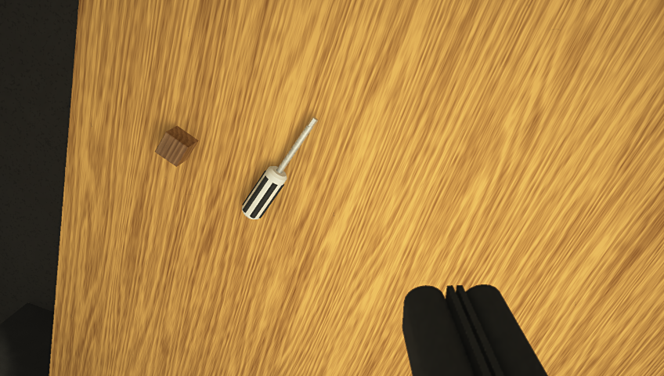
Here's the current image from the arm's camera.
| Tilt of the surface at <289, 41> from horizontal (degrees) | 0 |
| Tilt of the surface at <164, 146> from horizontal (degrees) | 0 |
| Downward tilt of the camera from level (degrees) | 66 |
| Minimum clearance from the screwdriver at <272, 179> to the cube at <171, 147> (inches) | 3 |
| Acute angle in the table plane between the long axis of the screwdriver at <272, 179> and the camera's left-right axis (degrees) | 56 |
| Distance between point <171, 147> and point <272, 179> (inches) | 5 |
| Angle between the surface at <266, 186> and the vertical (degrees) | 82 |
